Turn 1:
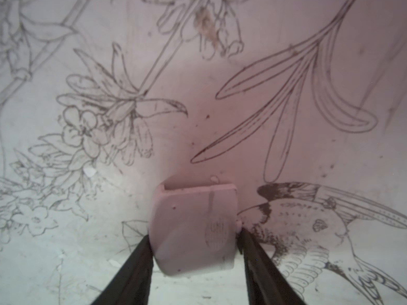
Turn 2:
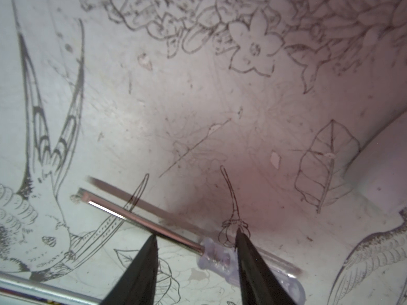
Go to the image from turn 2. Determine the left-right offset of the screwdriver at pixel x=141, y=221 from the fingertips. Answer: left 30 mm
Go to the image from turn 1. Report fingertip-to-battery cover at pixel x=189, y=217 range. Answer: 22 mm
